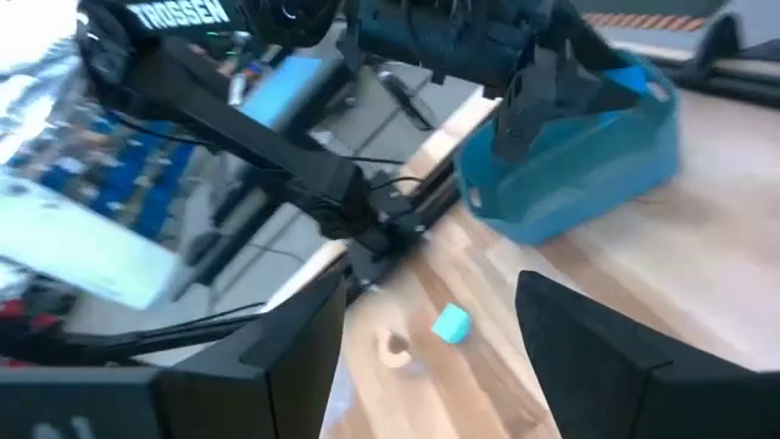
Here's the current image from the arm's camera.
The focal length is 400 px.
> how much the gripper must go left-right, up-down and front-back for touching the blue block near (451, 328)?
4.9 cm right, 19.3 cm down and 25.7 cm forward in the gripper frame.
